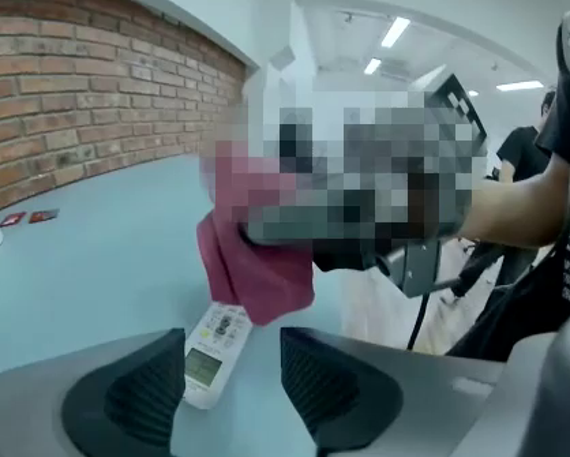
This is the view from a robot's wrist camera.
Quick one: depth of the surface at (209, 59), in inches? 38.4
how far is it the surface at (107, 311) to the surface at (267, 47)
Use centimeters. 195.6
